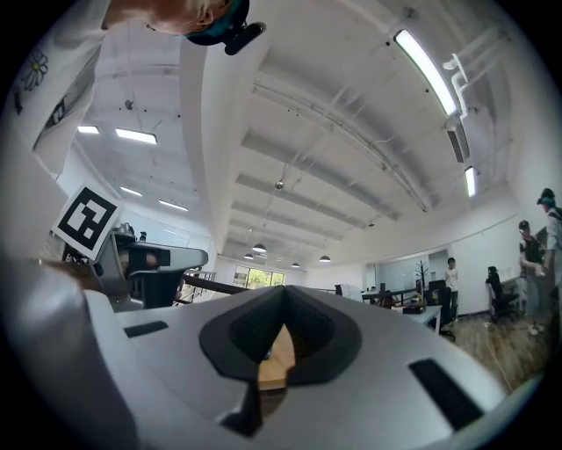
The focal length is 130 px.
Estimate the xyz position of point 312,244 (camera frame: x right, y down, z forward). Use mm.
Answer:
(1461, 1187, 6692)

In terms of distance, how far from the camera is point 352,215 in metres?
4.682

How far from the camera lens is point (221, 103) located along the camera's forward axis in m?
1.041

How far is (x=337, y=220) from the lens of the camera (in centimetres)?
506.9

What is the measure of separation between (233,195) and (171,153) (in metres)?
2.378

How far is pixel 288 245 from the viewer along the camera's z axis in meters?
6.940

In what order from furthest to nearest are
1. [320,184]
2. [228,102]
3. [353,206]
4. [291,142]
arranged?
1. [353,206]
2. [320,184]
3. [291,142]
4. [228,102]

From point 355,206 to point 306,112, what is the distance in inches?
134.62

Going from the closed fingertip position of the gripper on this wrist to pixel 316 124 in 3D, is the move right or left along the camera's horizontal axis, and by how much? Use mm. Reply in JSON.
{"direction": "right", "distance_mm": 539}

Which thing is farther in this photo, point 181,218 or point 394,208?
point 181,218

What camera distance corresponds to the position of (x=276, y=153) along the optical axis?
106.85 inches

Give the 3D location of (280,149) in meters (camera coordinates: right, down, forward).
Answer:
(-0.069, -1.559, 2.682)

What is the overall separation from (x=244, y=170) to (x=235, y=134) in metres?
1.358

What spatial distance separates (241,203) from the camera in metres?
5.014

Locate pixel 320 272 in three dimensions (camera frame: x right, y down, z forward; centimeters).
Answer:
(190.7, 269.1, 660.4)

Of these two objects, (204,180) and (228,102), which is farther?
(204,180)

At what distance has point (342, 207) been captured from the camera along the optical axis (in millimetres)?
4368

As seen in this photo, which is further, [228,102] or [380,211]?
[380,211]

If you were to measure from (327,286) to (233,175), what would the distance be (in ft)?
20.750

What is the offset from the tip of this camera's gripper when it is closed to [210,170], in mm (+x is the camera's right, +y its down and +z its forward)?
(-1004, -752, 1527)

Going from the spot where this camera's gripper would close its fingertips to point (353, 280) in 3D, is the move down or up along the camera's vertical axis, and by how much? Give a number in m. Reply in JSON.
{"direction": "down", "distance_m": 2.588}

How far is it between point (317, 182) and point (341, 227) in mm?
2991

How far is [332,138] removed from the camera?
2.219 meters

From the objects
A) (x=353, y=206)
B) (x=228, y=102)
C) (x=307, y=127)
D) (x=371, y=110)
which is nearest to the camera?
(x=228, y=102)

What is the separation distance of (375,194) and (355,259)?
3148 millimetres

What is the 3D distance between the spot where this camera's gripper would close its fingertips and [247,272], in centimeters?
693.7

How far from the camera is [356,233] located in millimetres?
5643
